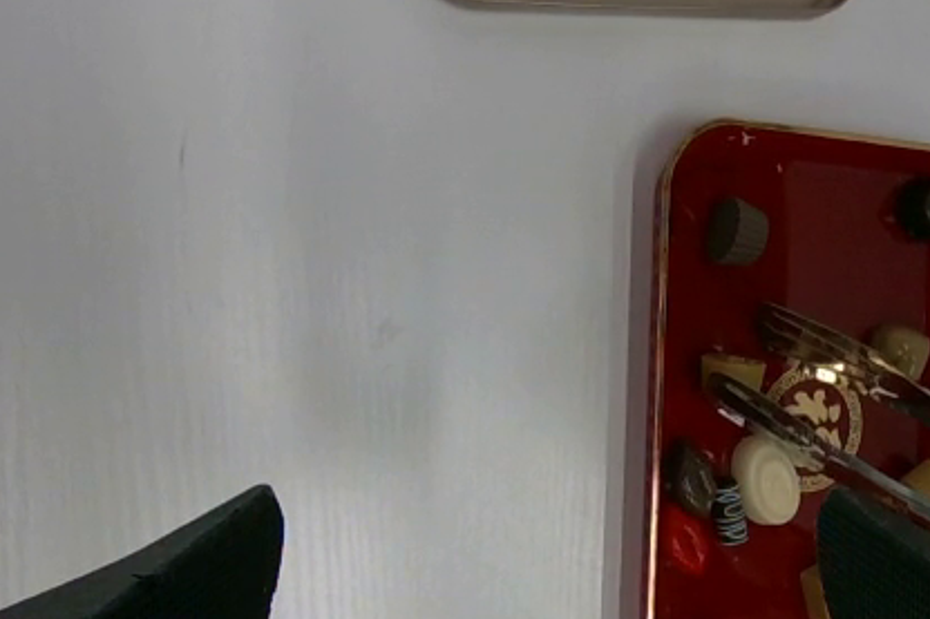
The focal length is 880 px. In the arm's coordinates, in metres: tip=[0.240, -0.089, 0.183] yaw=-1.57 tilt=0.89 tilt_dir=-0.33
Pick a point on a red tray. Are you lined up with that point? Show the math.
Red tray: at (841, 264)
Going straight down, the gripper lands at: (369, 435)
Gap right in the picture ≈ 0.199 m
Gap up in the picture ≈ 0.066 m
Picture right, in the arm's axes = (cos(yaw), sin(yaw)) = (cos(-1.57), sin(-1.57)) = (0.001, -1.000)
Picture up, in the arm's axes = (-sin(yaw), cos(yaw)) = (1.000, 0.001)
Move = gap right × picture right + gap up × picture up = 0.199 × (0.001, -1.000) + 0.066 × (1.000, 0.001) = (0.066, -0.199) m
Goal = tip + move = (0.240, -0.089) + (0.066, -0.199) = (0.306, -0.288) m
Length of the move = √(0.066² + (-0.199)²) = 0.210 m
Lined up (within 0.02 m)? 0.210 ≥ 0.02, so no
